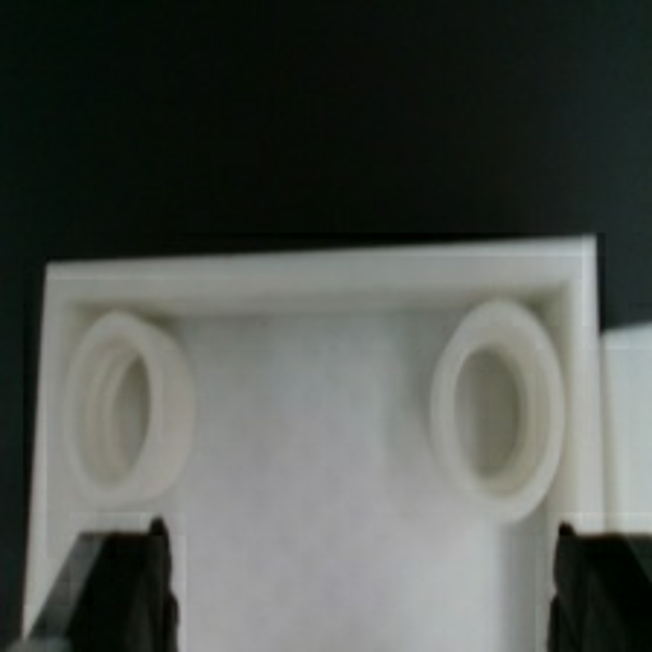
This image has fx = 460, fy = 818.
1. Of the two, the spot at pixel (467, 167) and the spot at pixel (513, 272), which is closest to the camera?
the spot at pixel (513, 272)
2. the depth at the square table slab at (321, 350) in meters?
0.160 metres
3. Report the depth value at the spot at pixel (228, 586). Measure in meters.
0.158 metres
4. I want to know how far the spot at pixel (342, 152) is from the camera. Measure in meters.
0.166 metres
5. What is the true 3D distance from the spot at pixel (342, 152) to the square table slab at (321, 350) in meters?
0.041 metres
6. Estimate how far from the lens the spot at pixel (458, 525) is. Measure in meters.
0.149 metres
